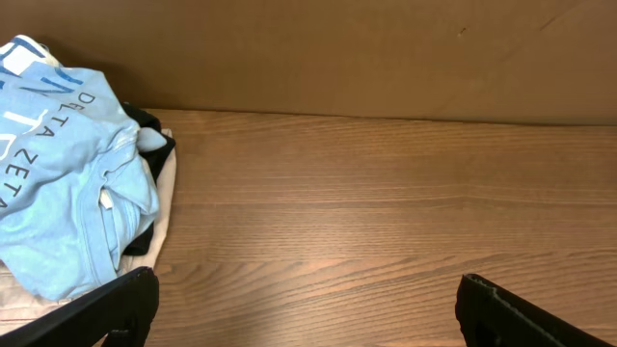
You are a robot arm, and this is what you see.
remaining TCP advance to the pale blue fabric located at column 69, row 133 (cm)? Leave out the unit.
20.5
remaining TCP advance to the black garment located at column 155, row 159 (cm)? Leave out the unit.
31.5
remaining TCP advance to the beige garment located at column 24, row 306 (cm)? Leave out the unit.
16.1
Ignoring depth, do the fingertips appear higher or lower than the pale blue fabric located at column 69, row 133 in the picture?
lower
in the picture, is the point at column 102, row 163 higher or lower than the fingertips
higher
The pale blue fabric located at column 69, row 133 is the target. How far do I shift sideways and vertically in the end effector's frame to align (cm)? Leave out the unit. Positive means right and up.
(-22.3, -2.1)
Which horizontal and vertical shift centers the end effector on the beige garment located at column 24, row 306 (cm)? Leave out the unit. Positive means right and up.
(-30.0, -19.8)
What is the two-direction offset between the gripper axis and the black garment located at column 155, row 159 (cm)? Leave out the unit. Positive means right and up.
(-20.7, -9.5)
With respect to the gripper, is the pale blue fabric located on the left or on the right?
left
